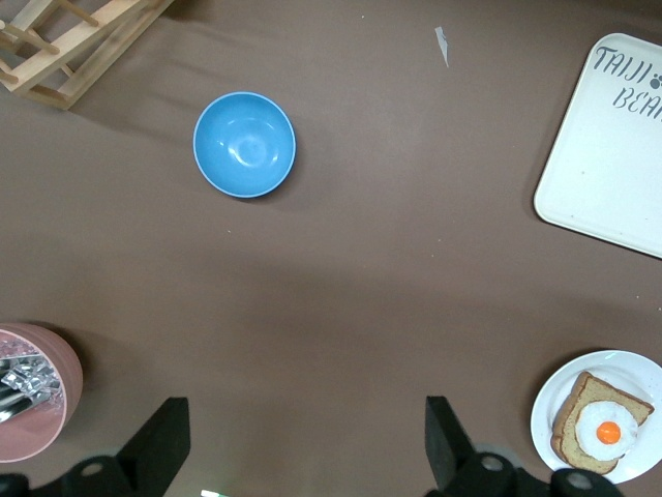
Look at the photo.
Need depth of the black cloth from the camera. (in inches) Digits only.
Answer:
No black cloth in view
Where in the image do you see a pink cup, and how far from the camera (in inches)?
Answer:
(47, 398), 24 inches
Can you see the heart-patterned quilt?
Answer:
Nope
